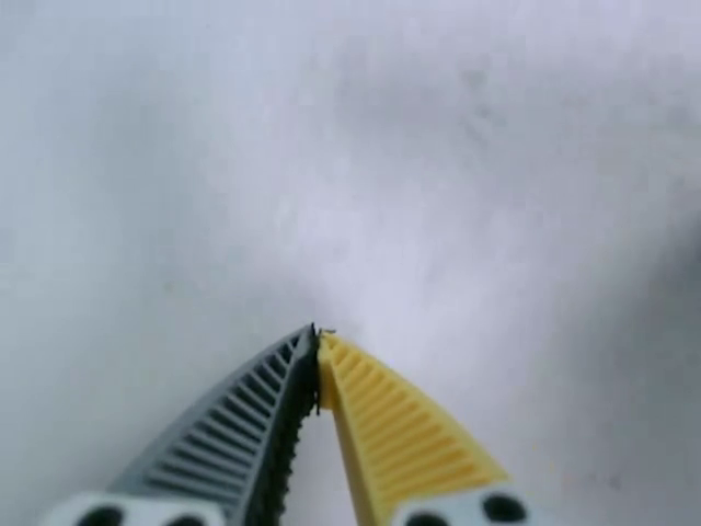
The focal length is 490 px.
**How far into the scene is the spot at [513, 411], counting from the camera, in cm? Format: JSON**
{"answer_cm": 13.9}

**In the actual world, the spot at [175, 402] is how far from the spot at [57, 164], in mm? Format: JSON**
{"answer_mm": 94}

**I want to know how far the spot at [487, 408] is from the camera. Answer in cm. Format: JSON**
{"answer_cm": 14.0}

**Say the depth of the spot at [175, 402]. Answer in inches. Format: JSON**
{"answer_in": 5.9}

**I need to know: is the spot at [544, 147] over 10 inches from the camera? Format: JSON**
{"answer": false}

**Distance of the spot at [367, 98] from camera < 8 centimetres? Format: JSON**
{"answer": false}

